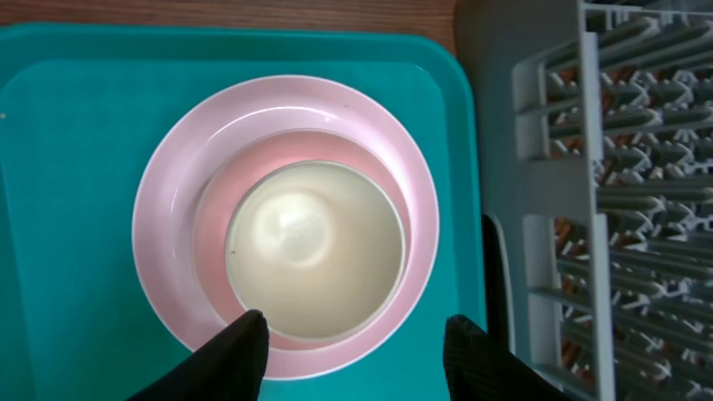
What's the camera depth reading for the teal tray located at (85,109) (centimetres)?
20
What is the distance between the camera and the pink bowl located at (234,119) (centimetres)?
22
